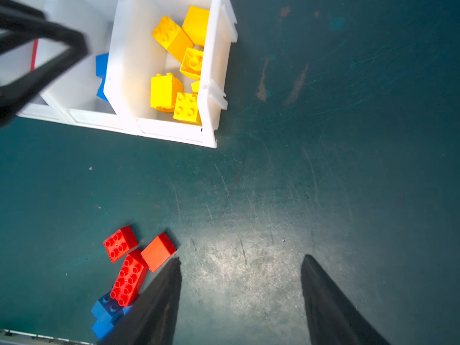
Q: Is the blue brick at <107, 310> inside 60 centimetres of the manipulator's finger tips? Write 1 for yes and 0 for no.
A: 1
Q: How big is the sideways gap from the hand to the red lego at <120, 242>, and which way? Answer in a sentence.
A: To be in line with the red lego at <120, 242>, the fingertips should slide 16.9 centimetres left.
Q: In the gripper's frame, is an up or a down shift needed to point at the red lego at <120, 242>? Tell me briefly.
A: Shift down.
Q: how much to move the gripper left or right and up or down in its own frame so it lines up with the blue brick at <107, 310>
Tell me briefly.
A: Shift 18.0 centimetres left and 20.8 centimetres down.
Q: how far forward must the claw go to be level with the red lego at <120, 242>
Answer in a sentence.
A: In the pointing direction, the distance still to close between the jaws and the red lego at <120, 242> is 14.8 centimetres.
